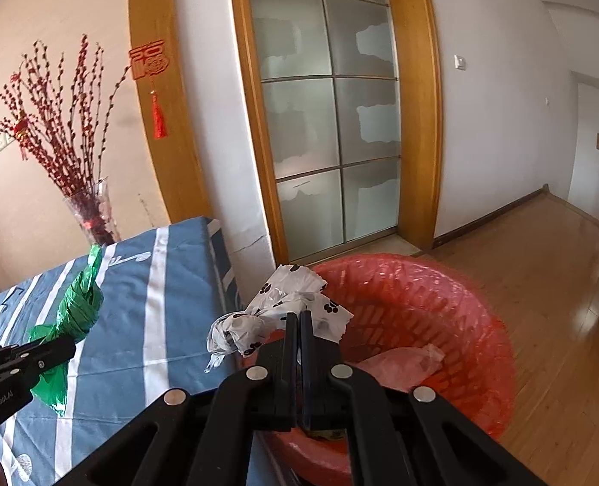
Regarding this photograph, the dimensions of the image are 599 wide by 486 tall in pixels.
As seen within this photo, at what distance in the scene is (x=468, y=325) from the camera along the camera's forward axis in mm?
264

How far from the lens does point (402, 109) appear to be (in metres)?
1.354

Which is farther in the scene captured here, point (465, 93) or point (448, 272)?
point (465, 93)

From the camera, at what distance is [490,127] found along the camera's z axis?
1.373 metres

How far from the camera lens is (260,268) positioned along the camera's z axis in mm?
1140

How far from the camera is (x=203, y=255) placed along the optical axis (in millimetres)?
400

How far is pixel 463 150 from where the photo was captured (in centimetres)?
135.3

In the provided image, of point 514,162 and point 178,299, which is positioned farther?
point 514,162

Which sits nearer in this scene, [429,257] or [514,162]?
[429,257]

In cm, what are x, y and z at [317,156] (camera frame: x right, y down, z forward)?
(9.4, -45.4, 133.7)

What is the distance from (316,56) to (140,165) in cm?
96.1

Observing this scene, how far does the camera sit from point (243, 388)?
0.222ft

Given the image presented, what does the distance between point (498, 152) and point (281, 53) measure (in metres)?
1.680

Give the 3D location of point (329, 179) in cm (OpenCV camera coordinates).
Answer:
(16.5, -35.0, 142.8)

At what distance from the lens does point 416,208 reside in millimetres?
1537

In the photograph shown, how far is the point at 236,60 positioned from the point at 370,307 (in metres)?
0.870

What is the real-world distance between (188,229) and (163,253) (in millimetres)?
86

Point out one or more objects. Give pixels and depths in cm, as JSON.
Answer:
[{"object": "red basket", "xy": [450, 318], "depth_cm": 30.1}, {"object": "pink scrap", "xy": [402, 360], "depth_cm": 35.2}]
